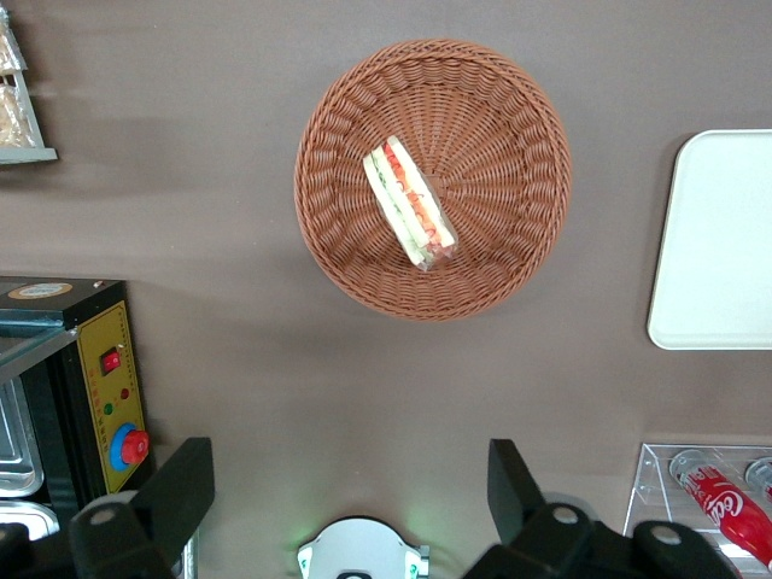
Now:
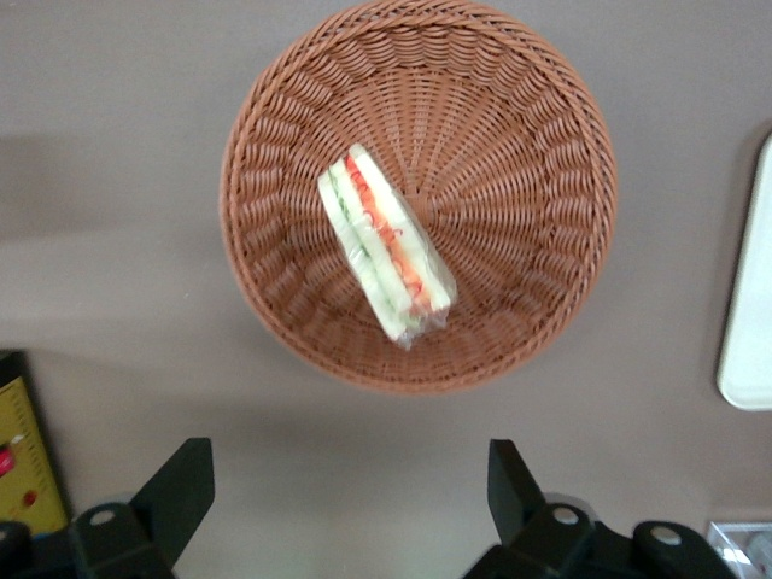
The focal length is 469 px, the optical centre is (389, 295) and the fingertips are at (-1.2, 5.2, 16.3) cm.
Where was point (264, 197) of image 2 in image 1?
[323, 170]
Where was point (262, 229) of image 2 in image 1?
[320, 193]
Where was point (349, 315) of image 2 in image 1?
[376, 263]
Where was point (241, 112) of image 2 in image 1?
[316, 109]
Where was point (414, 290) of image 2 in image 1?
[431, 232]
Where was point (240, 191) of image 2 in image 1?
[310, 164]
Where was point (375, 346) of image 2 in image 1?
[395, 286]
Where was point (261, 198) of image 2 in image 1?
[321, 171]
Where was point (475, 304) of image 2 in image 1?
[470, 259]
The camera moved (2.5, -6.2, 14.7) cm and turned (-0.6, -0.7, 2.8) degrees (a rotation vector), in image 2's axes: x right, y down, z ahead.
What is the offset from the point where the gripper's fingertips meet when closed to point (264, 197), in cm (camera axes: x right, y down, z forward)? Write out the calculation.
Same point in image 1: (323, 170)
Lens distortion: small
With the camera's turn undone = (323, 170) rotated by (0.6, 0.7, -2.8) degrees = (323, 168)
Shift in x = 323 − 264 = 59 px
Pixels from centre = 323 − 389 = -66 px
Depth = (focal length × move right − pixels from centre × move ahead) ÷ shift = (469 × 2.5 − (-66) × 14.7) ÷ 59 = (1172.5 − (-970.2)) ÷ 59 = 2142.7 ÷ 59 = 36.3 cm
Right of the camera = (x − centre x) × depth ÷ focal length = (264 − 389) × 36.3 ÷ 469 = -9.7 cm
Down from the camera = (y − centre y) × depth ÷ focal length = (197 − 295) × 36.3 ÷ 469 = -7.6 cm
Offset = (right, down, depth) − fingertips = (-9.7, -7.6, 36.3) − (-1.2, 5.2, 16.3) = (-8.5, -12.8, 20.0) cm
Would closing now pinch that exact spot? no
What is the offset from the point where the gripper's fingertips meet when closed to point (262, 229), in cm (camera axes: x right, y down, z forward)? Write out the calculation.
Same point in image 1: (320, 193)
Lens distortion: small
With the camera's turn undone = (320, 193) rotated by (0.6, 0.7, -2.8) degrees = (321, 191)
Shift in x = 321 − 262 = 59 px
Pixels from centre = 321 − 389 = -68 px
Depth = (focal length × move right − pixels from centre × move ahead) ÷ shift = (469 × 2.5 − (-68) × 14.7) ÷ 59 = (1172.5 − (-999.6)) ÷ 59 = 2172.1 ÷ 59 = 36.8 cm
Right of the camera = (x − centre x) × depth ÷ focal length = (262 − 389) × 36.8 ÷ 469 = -10.0 cm
Down from the camera = (y − centre y) × depth ÷ focal length = (229 − 295) × 36.8 ÷ 469 = -5.2 cm
Offset = (right, down, depth) − fingertips = (-10.0, -5.2, 36.8) − (-1.2, 5.2, 16.3) = (-8.8, -10.4, 20.5) cm
Would closing now pinch that exact spot? no
